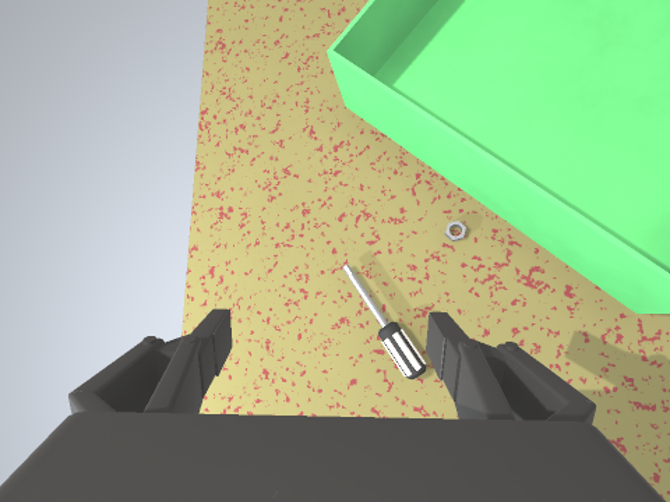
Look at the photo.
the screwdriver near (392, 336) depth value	0.329 meters.
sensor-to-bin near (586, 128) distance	0.340 meters.
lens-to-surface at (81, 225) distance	1.307 meters.
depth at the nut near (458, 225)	0.345 meters.
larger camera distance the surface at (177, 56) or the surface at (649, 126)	The surface at (177, 56).
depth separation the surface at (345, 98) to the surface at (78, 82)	1.041 meters.
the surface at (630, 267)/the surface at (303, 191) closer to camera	The surface at (630, 267).
